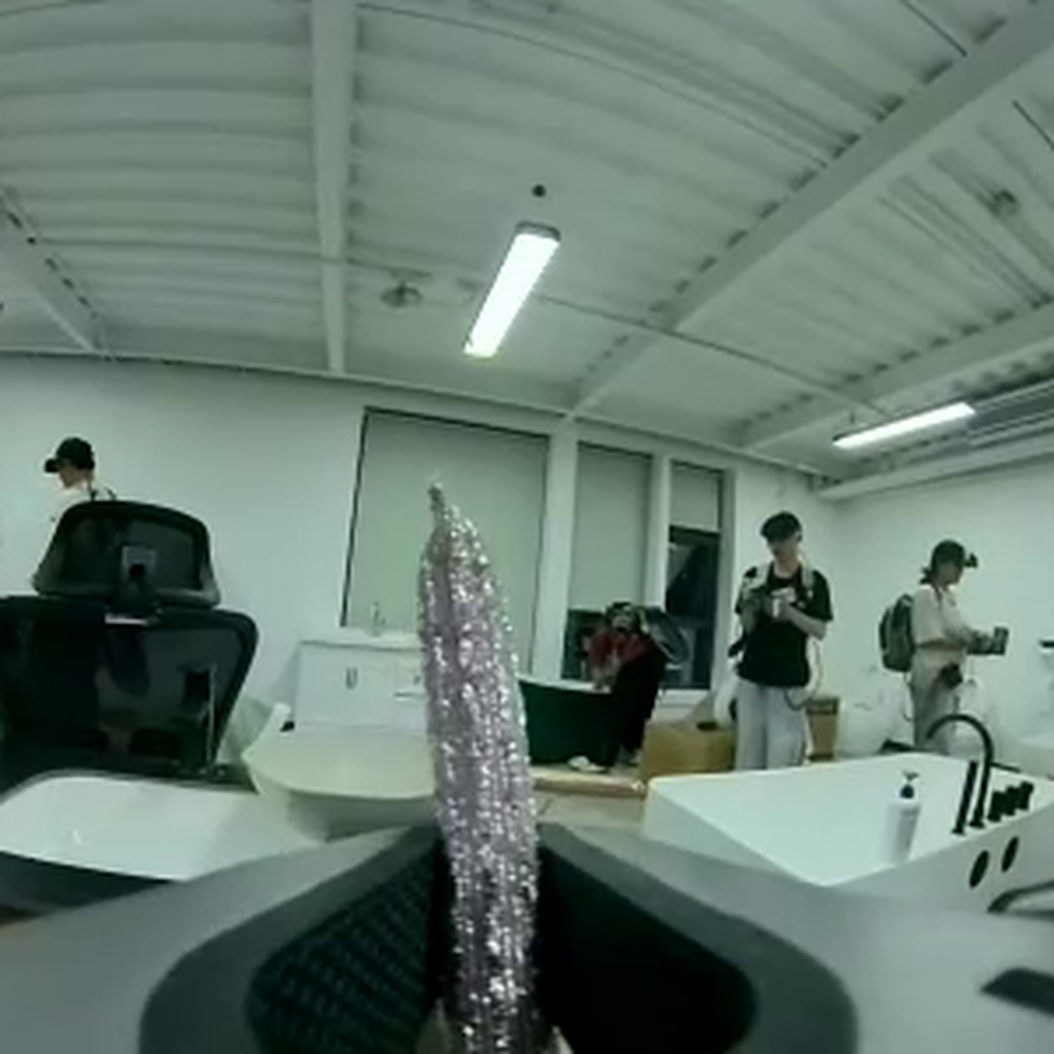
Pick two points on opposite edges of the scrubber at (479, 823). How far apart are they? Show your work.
Real size ≈ 1.8 cm
Edge pixels: (440, 828), (535, 818)
Size in pixels = √((535 - 440)² + (828 - 818)²) = 96 px
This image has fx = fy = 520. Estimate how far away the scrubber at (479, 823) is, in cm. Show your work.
Distance = focal length × real size / size in pixels = 520 × 1.8 / 96 = 9.8 cm
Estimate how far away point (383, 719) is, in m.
3.400
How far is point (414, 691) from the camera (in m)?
3.451
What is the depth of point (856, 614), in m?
4.521
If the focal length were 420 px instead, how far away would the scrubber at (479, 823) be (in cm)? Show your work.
Distance = focal length × real size / size in pixels = 420 × 1.8 / 96 = 7.9 cm
